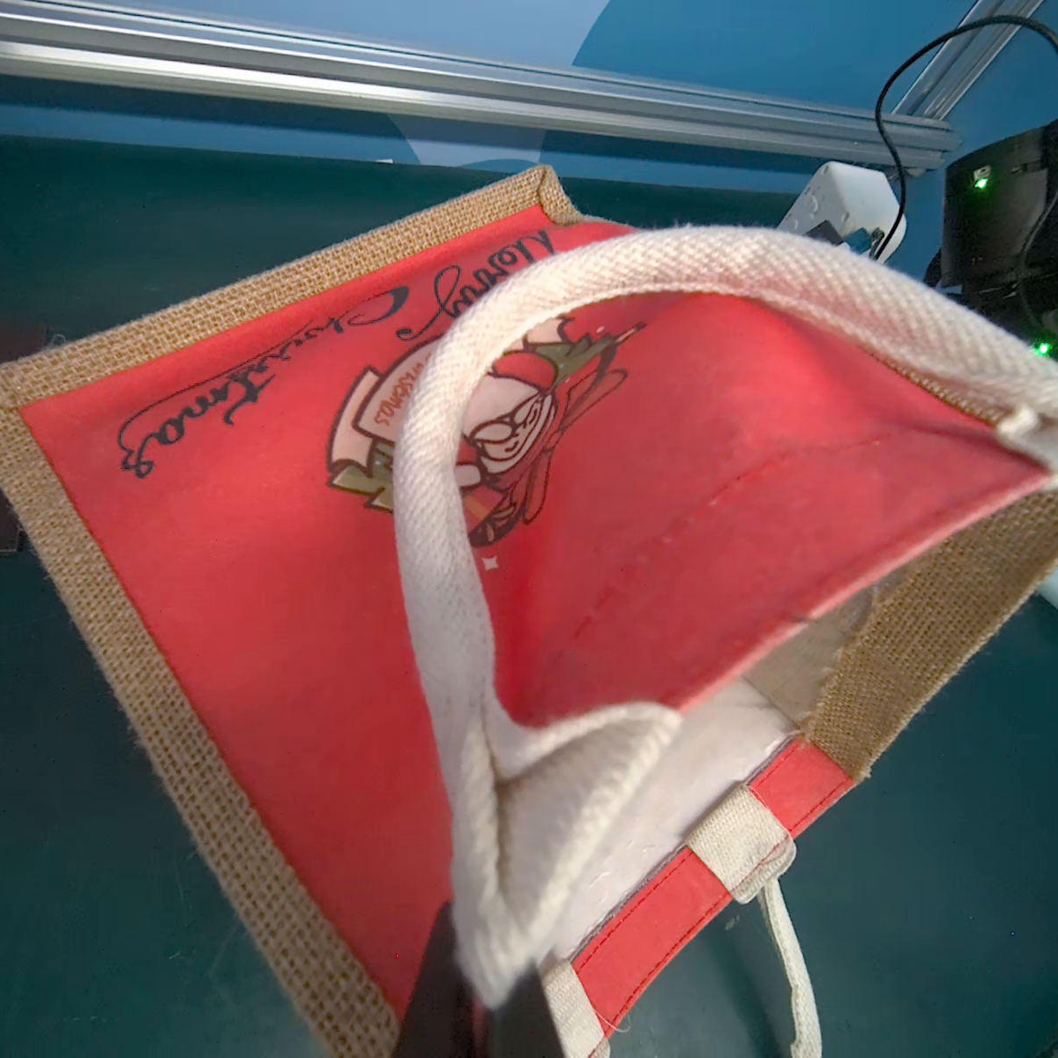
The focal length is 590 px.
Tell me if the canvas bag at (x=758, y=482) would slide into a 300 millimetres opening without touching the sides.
Yep
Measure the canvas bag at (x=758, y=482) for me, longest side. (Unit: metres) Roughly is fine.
0.29
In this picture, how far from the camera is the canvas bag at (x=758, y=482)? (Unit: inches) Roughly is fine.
3
